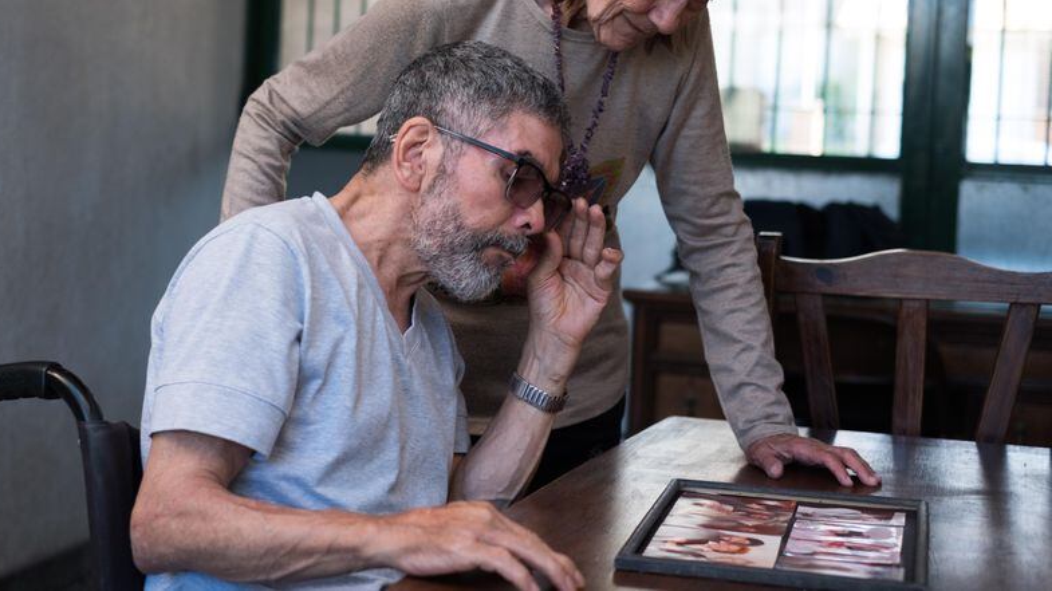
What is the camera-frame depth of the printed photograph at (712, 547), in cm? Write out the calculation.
Edges: (650, 540), (778, 553)
Actual size across the view ≈ 12.0 cm
Size in pixels = √((778 - 650)² + (553 - 540)²) = 129 px
Focal length ≈ 1360 px
Distance from the camera = focal length × actual size / size in pixels = 1360 × 12.0 / 129 = 126.5 cm
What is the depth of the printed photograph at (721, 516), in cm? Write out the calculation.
Edges: (672, 507), (791, 519)
Actual size across the view ≈ 12.5 cm
Size in pixels = √((791 - 672)² + (519 - 507)²) = 120 px
Distance from the camera = focal length × actual size / size in pixels = 1360 × 12.5 / 120 = 141.7 cm
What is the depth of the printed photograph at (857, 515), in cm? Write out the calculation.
Edges: (795, 514), (905, 516)
Actual size across the view ≈ 11.6 cm
Size in pixels = √((905 - 795)² + (516 - 514)²) = 110 px
Distance from the camera = focal length × actual size / size in pixels = 1360 × 11.6 / 110 = 143.4 cm
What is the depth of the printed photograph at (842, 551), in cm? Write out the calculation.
Edges: (784, 547), (901, 552)
Actual size across the view ≈ 10.9 cm
Size in pixels = √((901 - 784)² + (552 - 547)²) = 117 px
Distance from the camera = focal length × actual size / size in pixels = 1360 × 10.9 / 117 = 126.7 cm
